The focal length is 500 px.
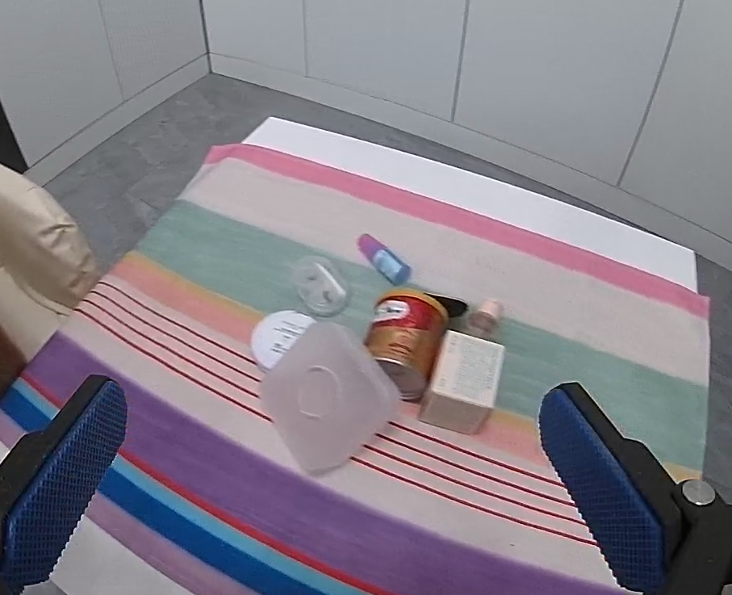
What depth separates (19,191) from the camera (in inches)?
15.57

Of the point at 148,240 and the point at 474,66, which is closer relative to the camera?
the point at 148,240

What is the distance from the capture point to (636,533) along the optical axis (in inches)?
2.73

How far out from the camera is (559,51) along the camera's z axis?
0.951 m

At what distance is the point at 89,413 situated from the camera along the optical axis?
0.088 meters

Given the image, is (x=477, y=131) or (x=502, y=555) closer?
(x=502, y=555)

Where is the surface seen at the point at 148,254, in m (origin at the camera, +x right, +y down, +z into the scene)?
(-0.207, -0.038, 0.442)

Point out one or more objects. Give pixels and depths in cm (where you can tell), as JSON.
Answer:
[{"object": "red-gold can", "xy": [405, 333], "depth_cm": 34.3}, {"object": "frosted square plastic lid", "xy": [328, 398], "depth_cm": 31.6}, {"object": "small pink bottle", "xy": [487, 315], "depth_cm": 39.3}, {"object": "cream padded jacket", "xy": [6, 216], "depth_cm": 40.2}, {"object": "white round compact", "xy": [280, 339]}, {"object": "striped cloth", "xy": [409, 539], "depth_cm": 30.5}]

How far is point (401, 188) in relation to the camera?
0.514 m

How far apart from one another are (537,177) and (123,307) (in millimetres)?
1107

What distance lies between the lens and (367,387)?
0.307 metres

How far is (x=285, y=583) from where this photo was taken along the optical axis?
0.283 meters

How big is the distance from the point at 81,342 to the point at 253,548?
22.8 centimetres

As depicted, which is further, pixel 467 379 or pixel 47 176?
pixel 47 176

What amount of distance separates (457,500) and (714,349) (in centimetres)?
95.3

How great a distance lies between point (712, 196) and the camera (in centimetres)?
97.2

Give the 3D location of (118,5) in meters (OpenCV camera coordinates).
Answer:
(-0.694, -0.810, 1.093)

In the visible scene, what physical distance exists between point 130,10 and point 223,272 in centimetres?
119.3
